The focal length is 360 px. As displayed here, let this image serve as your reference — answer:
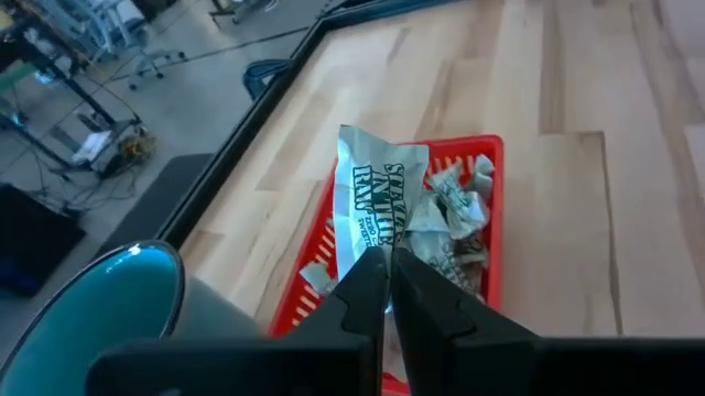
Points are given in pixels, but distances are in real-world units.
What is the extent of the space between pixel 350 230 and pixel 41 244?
2639mm

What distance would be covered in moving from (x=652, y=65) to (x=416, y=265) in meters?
0.32

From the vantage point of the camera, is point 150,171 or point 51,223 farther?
point 150,171

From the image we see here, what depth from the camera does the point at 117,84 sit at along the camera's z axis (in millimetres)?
3683

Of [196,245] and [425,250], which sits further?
[196,245]

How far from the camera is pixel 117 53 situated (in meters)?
3.87

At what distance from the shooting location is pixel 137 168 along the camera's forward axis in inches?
100.25

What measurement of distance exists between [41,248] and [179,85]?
1.93 m

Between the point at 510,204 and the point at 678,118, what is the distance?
0.13 metres

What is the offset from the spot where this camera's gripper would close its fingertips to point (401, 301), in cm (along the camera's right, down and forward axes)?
(0.1, 0.6, -2.2)

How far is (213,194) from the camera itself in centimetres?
39.1

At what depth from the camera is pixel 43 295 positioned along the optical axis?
1.97 meters

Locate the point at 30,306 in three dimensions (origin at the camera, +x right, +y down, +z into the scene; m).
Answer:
(-1.794, 0.579, 1.949)

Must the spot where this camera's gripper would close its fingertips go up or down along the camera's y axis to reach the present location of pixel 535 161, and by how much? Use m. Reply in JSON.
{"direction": "up", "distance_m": 0.049}

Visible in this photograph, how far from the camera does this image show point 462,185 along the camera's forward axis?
23.1 cm

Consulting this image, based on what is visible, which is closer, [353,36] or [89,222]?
[353,36]

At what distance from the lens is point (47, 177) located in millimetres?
2680

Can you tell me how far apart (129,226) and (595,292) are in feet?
7.86

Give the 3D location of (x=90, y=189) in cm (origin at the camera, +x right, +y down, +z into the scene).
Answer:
(-195.2, -8.7, 260.5)

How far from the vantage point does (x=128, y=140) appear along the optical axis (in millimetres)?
2742

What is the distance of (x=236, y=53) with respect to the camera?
11.101 feet

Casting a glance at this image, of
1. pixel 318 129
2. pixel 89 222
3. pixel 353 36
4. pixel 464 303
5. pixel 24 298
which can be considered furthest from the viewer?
pixel 89 222

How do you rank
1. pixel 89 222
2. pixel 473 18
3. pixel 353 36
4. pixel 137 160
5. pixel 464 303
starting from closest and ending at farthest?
pixel 464 303 < pixel 473 18 < pixel 353 36 < pixel 89 222 < pixel 137 160

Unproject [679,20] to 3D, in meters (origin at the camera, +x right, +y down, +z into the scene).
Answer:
(0.273, -0.153, 0.299)

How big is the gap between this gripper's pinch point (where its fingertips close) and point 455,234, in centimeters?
9.8

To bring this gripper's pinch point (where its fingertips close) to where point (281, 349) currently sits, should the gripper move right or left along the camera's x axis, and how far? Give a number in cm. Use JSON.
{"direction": "left", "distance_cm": 1.7}

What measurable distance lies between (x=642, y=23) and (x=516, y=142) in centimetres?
17.2
